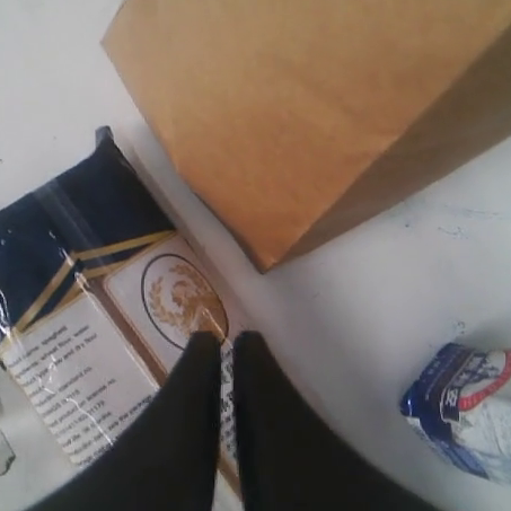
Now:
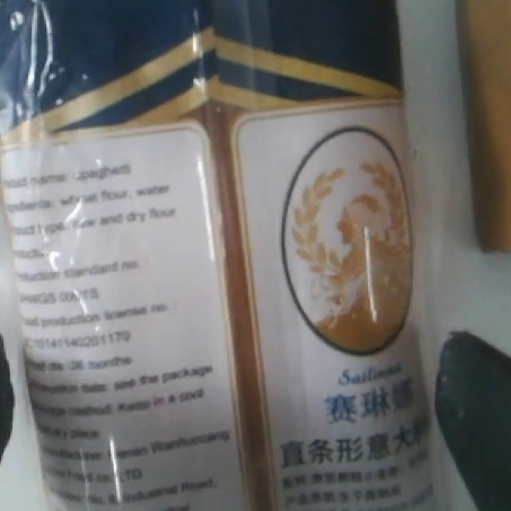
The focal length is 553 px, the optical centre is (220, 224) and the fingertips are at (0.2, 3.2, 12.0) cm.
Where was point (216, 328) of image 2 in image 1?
[142, 375]
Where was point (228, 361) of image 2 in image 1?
[156, 387]
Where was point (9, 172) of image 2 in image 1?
[9, 360]
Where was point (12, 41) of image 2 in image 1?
out of view
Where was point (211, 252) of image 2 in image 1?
[122, 343]
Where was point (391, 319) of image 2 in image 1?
[222, 325]
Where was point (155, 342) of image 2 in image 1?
[117, 398]
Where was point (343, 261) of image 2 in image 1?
[183, 314]
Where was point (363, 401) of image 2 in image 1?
[227, 370]
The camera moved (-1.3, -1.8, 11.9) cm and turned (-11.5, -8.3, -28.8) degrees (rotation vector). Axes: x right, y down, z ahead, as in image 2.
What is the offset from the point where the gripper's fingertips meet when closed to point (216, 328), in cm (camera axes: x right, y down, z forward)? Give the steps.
Same point in image 1: (142, 375)
Lens distortion: small
With the camera's turn undone = (142, 375) rotated by (11.5, 8.3, 28.8) degrees = (187, 229)
Disparity in y = 229 - 328 = -99 px
Pixels from centre = 229 - 224 = 5 px
Depth = (focal length * move down - pixels from centre * move ahead) / disparity = (553 * (-1.8) - 5 * 11.9) / (-99) = (-995.4 - 59.5) / (-99) = -1054.9 / (-99) = 10.7 cm
Right of the camera = (x - centre x) * depth / focal length = (216 - 220) * 10.7 / 553 = -0.1 cm
Down from the camera = (y - centre y) * depth / focal length = (328 - 224) * 10.7 / 553 = 2.0 cm
Offset = (right, down, depth) - fingertips = (-0.1, 2.0, 10.7) - (0.2, 3.2, 12.0) = (-0.3, -1.2, -1.3) cm
Is that point where the fingertips would close? maybe
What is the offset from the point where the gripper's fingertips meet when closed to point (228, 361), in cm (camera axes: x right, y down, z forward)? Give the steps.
Same point in image 1: (156, 387)
Lens distortion: small
With the camera's turn undone = (156, 387) rotated by (11.5, 8.3, 28.8) degrees = (194, 246)
Disparity in y = 246 - 361 = -115 px
Pixels from centre = 246 - 224 = 22 px
Depth = (focal length * move down - pixels from centre * move ahead) / disparity = (553 * (-1.8) - 22 * 11.9) / (-115) = (-995.4 - 261.8) / (-115) = -1257.2 / (-115) = 10.9 cm
Right of the camera = (x - centre x) * depth / focal length = (228 - 220) * 10.9 / 553 = 0.2 cm
Down from the camera = (y - centre y) * depth / focal length = (361 - 224) * 10.9 / 553 = 2.7 cm
Offset = (right, down, depth) - fingertips = (0.2, 2.7, 10.9) - (0.2, 3.2, 12.0) = (0.0, -0.5, -1.1) cm
Is that point where the fingertips would close? yes
